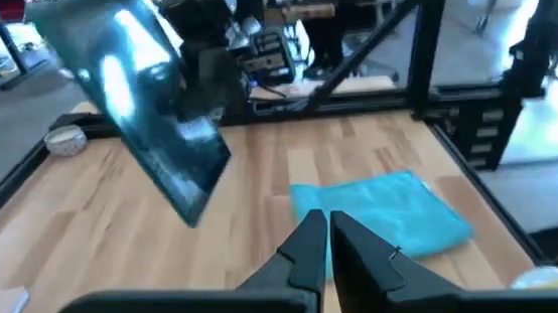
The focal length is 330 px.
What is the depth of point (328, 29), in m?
2.077
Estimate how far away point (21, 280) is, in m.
0.402
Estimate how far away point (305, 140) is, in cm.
61.9
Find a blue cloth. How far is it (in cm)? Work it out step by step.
Position in the image: (389, 201)
Edges: (329, 187), (471, 235)
Size in pixels = sqrt((471 - 329)^2 + (235 - 187)^2) = 150 px
True size ≈ 20.2 cm
Depth = focal length * true size / size in pixels = 330 * 20.2 / 150 = 44.4 cm
